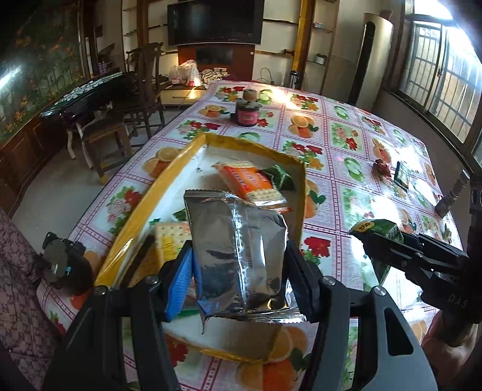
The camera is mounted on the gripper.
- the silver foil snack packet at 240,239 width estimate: 5.3 cm.
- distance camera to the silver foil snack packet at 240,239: 10.7 cm.
